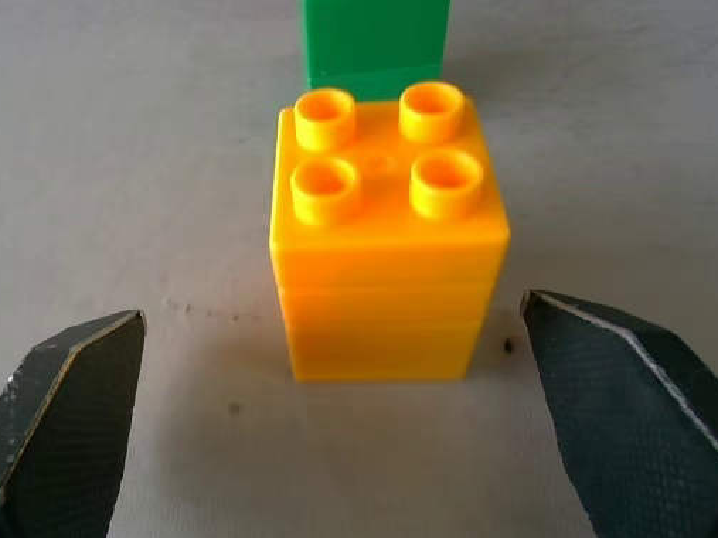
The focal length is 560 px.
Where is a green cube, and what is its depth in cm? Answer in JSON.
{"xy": [374, 6], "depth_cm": 12.2}
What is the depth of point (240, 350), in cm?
10.6
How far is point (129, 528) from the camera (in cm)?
8.8
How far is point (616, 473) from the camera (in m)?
0.07
